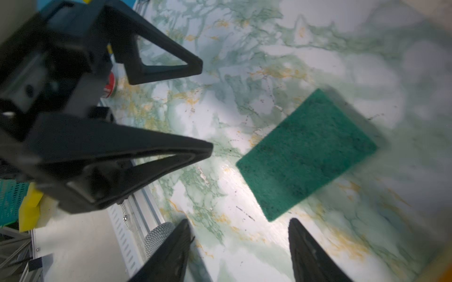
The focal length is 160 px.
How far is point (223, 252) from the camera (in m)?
0.200
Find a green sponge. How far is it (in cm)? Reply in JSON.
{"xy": [316, 144], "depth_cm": 14.8}
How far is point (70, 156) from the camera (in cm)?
6.1
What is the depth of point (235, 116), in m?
0.216
